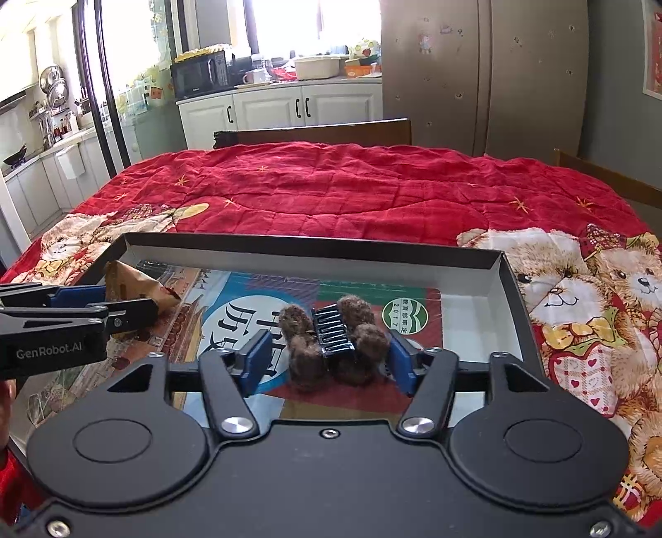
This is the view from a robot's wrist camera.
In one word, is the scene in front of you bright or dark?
Bright
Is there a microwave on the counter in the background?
Yes, there is.
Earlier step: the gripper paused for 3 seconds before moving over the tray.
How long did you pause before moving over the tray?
3 seconds
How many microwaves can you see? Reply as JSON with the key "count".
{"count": 1}
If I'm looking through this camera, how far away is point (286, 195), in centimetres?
around 36.0cm
